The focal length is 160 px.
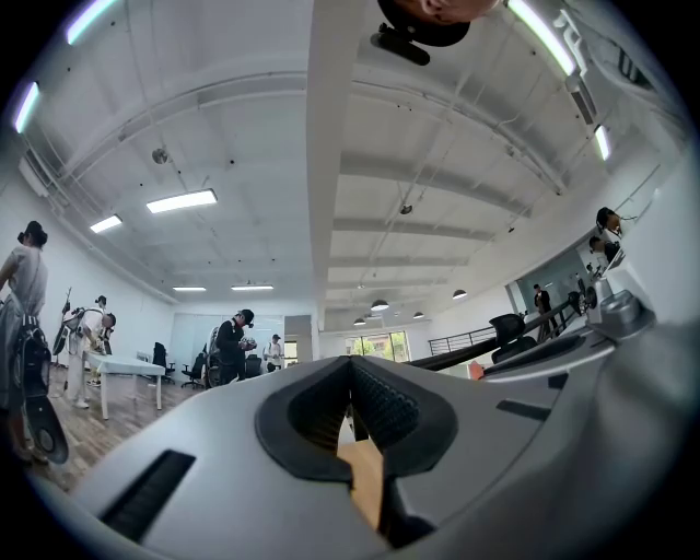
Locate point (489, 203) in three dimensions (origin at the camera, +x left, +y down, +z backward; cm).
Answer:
(-333.3, -175.4, -305.5)

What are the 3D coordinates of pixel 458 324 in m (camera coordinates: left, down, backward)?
(-4.561, 1.968, -6.042)

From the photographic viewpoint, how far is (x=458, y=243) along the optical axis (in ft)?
16.271

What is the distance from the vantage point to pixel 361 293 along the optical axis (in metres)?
6.875

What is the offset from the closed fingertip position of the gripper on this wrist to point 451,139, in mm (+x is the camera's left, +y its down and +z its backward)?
(-1646, -2306, -1859)

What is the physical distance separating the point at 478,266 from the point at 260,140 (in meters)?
7.608

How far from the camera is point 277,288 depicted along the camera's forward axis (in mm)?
5845

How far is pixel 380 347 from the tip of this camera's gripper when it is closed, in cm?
697.6

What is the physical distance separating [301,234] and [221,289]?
4047mm

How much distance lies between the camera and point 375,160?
7.869ft

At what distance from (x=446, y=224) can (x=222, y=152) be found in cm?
527.9

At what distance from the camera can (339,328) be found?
265.95 inches

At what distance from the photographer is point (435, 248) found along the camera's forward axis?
5190 mm

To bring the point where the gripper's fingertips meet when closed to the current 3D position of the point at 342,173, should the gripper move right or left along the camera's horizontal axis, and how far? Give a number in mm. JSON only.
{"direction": "left", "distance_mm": 115}

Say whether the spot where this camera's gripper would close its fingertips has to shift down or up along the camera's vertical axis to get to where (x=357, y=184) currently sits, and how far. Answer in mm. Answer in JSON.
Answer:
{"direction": "up", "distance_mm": 1832}

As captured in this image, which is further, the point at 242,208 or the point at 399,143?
the point at 242,208

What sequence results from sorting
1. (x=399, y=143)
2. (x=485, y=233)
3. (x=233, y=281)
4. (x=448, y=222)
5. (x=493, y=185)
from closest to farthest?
(x=399, y=143)
(x=493, y=185)
(x=448, y=222)
(x=485, y=233)
(x=233, y=281)

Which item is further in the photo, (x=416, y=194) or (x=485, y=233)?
(x=485, y=233)

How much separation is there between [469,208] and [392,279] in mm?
3854

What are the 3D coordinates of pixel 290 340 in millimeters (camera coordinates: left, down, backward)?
(2068, 2219, -5383)

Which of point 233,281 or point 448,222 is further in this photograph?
point 233,281

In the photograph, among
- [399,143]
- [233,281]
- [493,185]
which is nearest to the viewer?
[399,143]

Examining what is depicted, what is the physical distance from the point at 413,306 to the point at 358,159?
22.484ft

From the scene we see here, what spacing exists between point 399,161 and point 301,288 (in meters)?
5.128

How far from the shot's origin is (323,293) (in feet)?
10.407

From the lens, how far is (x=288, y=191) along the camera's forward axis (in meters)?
2.814

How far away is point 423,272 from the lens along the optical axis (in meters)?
6.390
